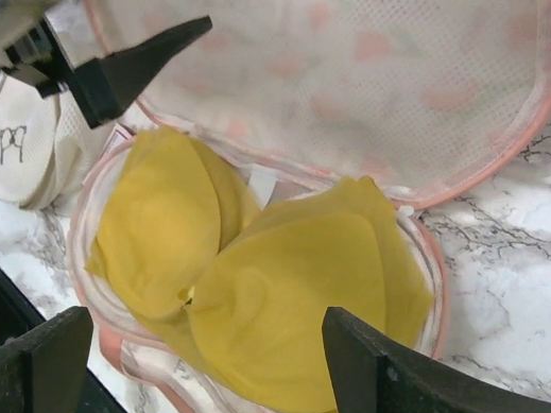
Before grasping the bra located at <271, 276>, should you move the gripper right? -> Yes
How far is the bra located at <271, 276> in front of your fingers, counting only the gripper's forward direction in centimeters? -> 10.1 cm
